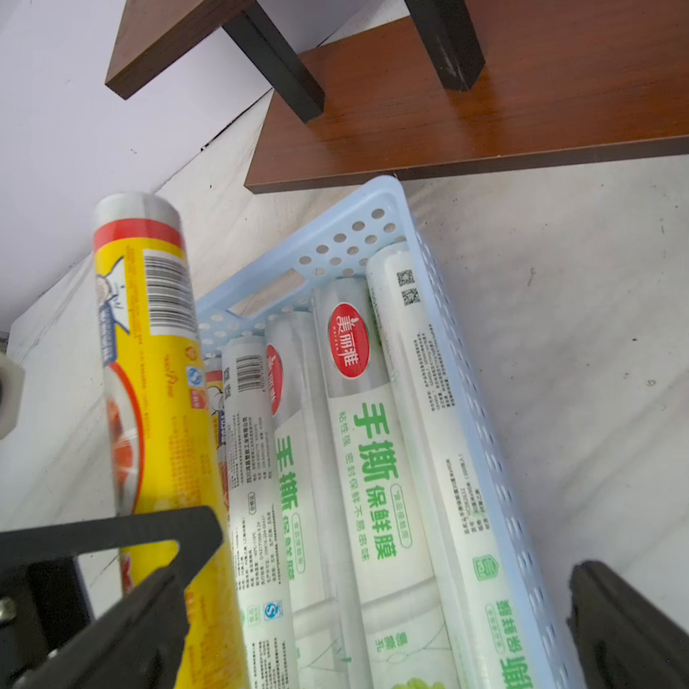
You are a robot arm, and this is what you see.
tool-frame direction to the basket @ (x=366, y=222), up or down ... Up.
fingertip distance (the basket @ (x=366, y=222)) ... 214 millimetres.
